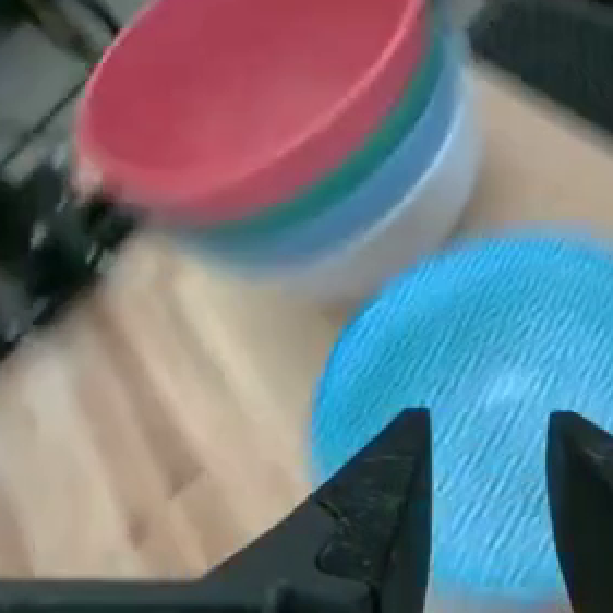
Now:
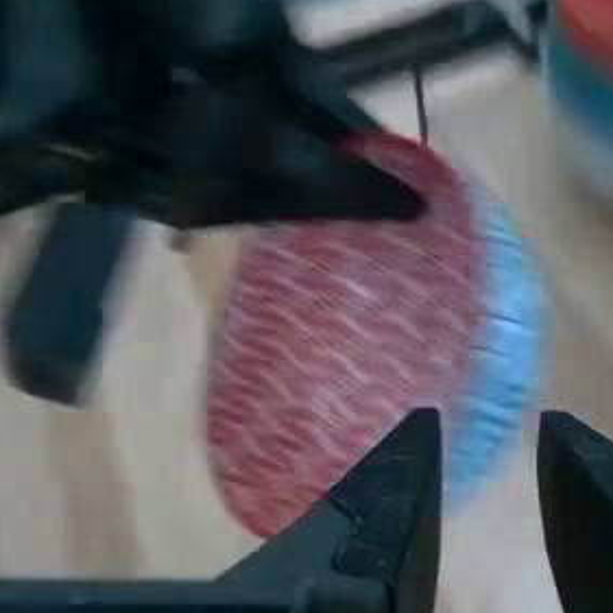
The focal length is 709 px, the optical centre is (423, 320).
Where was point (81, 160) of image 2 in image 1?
moved
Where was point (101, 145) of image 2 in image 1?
moved
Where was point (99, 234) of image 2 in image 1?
moved
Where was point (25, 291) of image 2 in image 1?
moved
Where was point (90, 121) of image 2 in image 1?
moved
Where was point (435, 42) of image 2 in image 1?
hidden
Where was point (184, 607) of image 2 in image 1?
on the gripper
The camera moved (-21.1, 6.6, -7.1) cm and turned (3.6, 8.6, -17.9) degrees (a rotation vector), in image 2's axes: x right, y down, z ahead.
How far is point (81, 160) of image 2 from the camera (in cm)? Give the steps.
In image 1: it moved, so can't triangulate
Depth ≈ 18.9 cm
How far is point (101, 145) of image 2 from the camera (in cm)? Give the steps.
In image 1: it moved, so can't triangulate
Depth ≈ 19.1 cm
